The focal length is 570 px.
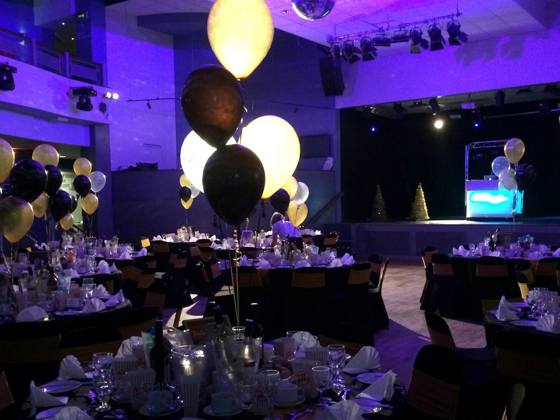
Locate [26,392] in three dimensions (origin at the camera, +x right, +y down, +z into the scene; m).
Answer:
(-1.69, 1.21, 3.75)

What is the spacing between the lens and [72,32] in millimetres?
17774

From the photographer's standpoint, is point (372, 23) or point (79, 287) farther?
point (372, 23)

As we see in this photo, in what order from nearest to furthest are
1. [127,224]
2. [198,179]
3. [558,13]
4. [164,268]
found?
[198,179]
[164,268]
[558,13]
[127,224]

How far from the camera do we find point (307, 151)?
16.9m

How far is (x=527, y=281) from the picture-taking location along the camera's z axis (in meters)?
6.05

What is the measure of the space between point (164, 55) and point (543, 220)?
12442 millimetres

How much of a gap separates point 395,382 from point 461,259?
529 cm

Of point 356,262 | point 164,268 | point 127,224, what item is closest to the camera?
point 356,262

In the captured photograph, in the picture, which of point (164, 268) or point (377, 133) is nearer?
point (164, 268)

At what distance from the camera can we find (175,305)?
878 cm

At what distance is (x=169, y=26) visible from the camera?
18266 millimetres

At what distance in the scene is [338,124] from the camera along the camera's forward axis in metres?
16.5

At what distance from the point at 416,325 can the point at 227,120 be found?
509 cm

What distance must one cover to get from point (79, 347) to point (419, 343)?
13.4 ft

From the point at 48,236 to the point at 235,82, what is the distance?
8.65 m

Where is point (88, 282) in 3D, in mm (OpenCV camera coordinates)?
(-1558, 590, 4624)

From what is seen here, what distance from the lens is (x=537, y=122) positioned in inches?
658

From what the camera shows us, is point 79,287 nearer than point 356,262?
Yes

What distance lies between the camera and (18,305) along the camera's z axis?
14.1 ft

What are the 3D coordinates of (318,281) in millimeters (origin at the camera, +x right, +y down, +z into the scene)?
(434, 808, 6374)

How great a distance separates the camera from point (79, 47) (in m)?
16.5

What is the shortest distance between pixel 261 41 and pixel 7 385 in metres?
2.43
